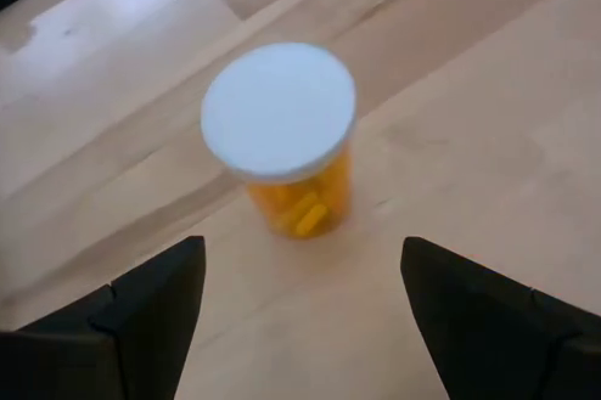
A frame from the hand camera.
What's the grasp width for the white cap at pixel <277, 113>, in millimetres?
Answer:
The white cap at pixel <277, 113>: about 42 mm.
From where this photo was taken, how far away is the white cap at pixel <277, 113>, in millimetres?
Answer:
Depth: 108 mm.
